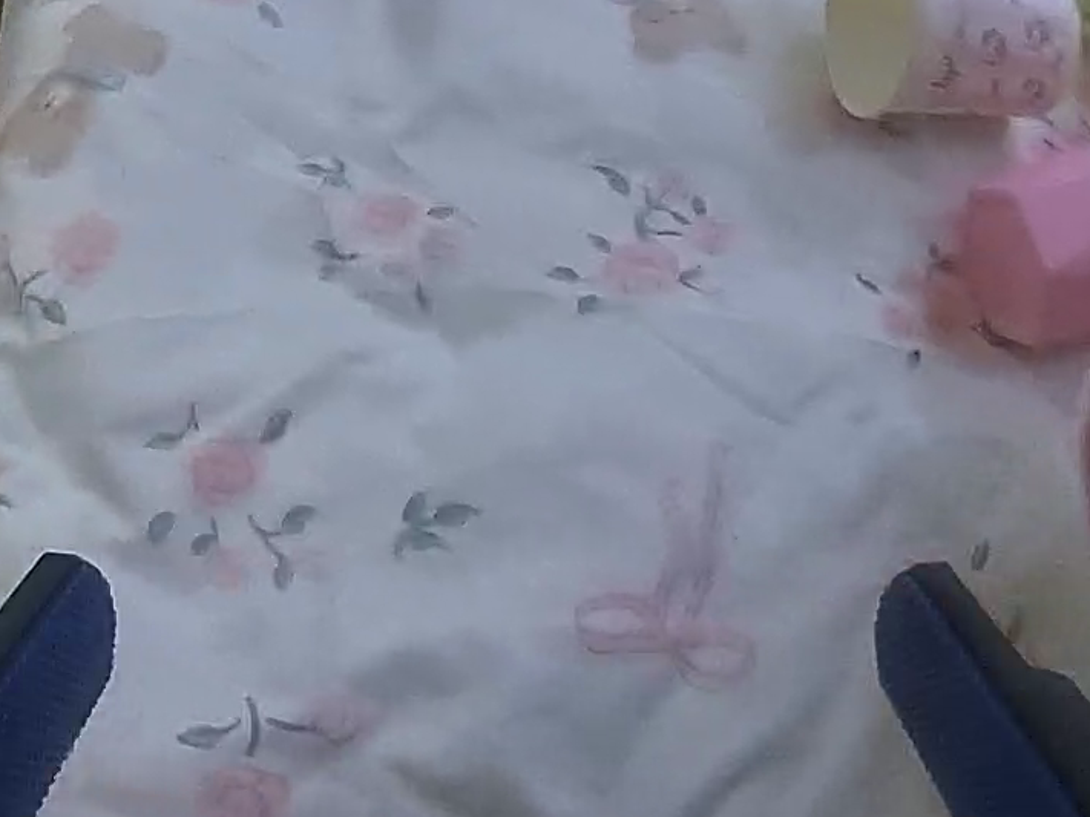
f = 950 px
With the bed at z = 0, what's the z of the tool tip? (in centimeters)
Approximately 10 cm
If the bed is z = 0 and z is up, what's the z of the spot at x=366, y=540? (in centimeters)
Approximately 0 cm
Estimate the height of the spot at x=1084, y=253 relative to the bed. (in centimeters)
Approximately 4 cm
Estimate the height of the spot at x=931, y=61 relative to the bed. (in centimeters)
Approximately 4 cm
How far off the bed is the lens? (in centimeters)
Approximately 23 cm
